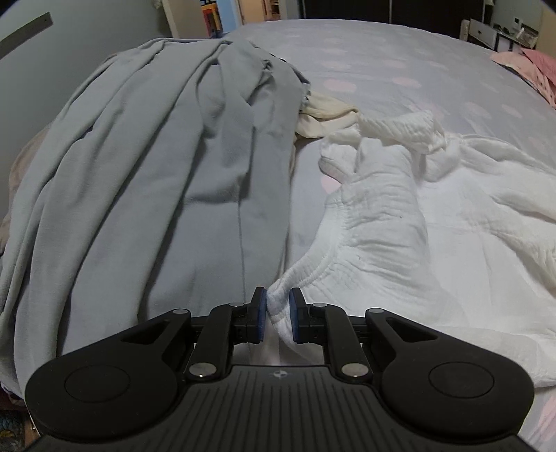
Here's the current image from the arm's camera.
Looking at this photo, what's the depth of the small bunched cloth seen at x=323, y=118?
Answer: 38cm
I want to know how far the bed sheet seen at x=400, y=59 is from the camera.
Answer: 58cm
How much distance separates the camera from the surface at x=195, y=21?
Answer: 146cm
how far away is the surface at x=303, y=112 from the camera in this shot
Answer: 35cm
I want the one farther from the camera, the surface at x=169, y=354 or the surface at x=108, y=263.
Answer: the surface at x=108, y=263
Is the surface at x=174, y=83 or the surface at x=163, y=236 the nearer one?
Answer: the surface at x=163, y=236
How far apart are the surface at x=473, y=259 and the small bunched cloth seen at x=323, y=118 in real space, point to point?
Answer: 30cm
Say the depth of the surface at x=473, y=259.
Answer: 21cm
